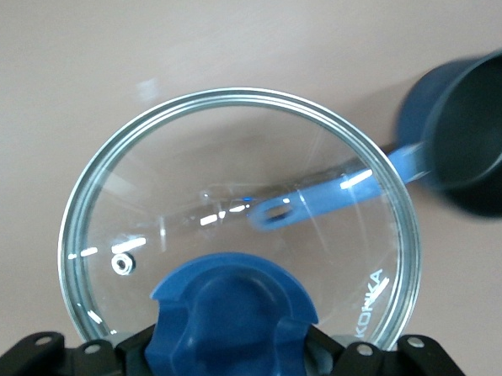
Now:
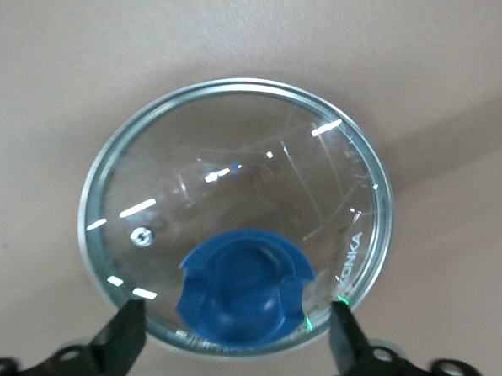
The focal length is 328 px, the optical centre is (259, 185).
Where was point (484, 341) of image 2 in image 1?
hidden
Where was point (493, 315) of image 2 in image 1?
hidden
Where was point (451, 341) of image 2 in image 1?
hidden
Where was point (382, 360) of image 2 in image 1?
on the gripper
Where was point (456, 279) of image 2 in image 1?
hidden
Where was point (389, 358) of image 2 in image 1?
on the gripper
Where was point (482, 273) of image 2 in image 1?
hidden
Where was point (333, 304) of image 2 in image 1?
on the gripper
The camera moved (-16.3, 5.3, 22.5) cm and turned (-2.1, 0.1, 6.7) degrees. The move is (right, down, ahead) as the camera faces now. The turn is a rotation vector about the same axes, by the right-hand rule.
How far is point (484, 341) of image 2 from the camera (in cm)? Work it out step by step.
In image 1: hidden, so can't triangulate
Depth ≈ 22.5 cm
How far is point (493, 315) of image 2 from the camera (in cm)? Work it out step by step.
In image 1: hidden, so can't triangulate
Depth ≈ 21.9 cm
